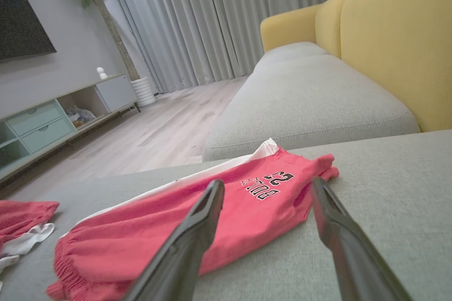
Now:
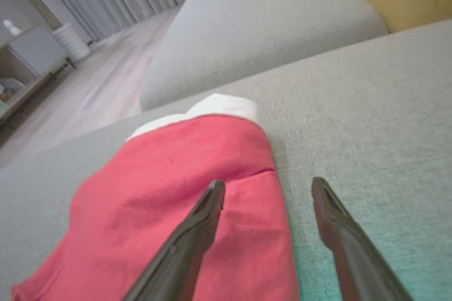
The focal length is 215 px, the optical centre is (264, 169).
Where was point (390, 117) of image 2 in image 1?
[420, 197]
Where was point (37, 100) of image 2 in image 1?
[100, 131]
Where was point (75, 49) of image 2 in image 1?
[144, 97]
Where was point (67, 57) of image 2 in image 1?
[135, 102]
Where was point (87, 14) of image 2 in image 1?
[161, 73]
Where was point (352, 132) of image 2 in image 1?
[390, 203]
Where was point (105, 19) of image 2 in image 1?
[174, 79]
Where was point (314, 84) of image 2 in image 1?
[359, 163]
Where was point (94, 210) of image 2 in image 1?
hidden
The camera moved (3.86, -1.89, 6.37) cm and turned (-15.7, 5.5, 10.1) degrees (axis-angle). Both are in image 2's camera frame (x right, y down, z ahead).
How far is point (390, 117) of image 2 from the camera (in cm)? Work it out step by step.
In image 1: (420, 197)
Lens distortion: small
Without the rotation = (420, 197) rotated by (15.7, -5.5, -10.1) degrees = (390, 113)
Parallax in y = 113 - 117 = -4 px, too small to triangulate
Estimated depth: about 16.3 cm
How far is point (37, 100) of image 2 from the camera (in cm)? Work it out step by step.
In image 1: (100, 131)
Lens distortion: too large to triangulate
Estimated depth: about 200.0 cm
